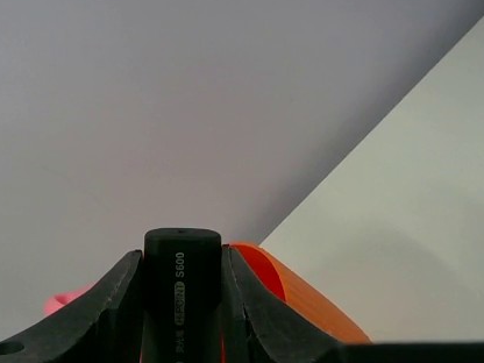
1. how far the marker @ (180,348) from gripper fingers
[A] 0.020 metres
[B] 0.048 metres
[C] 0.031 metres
C
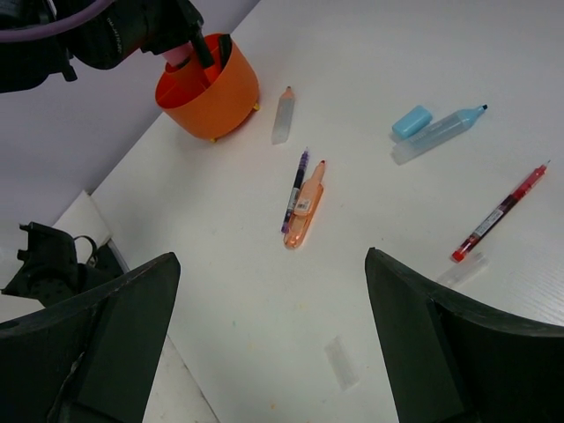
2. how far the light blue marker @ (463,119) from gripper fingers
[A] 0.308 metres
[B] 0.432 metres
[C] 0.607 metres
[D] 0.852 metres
A
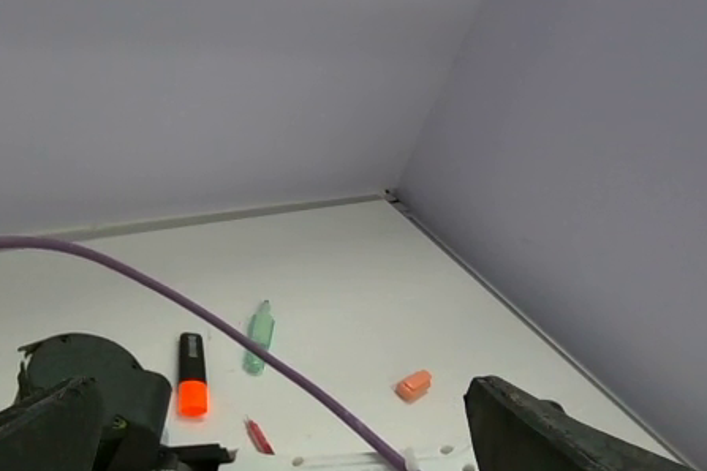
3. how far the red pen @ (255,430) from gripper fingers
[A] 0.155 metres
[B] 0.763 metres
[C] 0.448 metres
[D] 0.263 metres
C
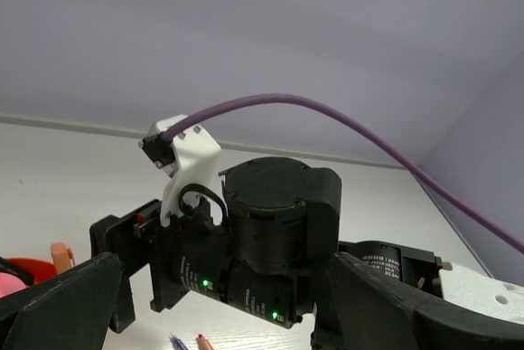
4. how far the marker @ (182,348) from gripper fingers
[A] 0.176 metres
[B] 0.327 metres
B
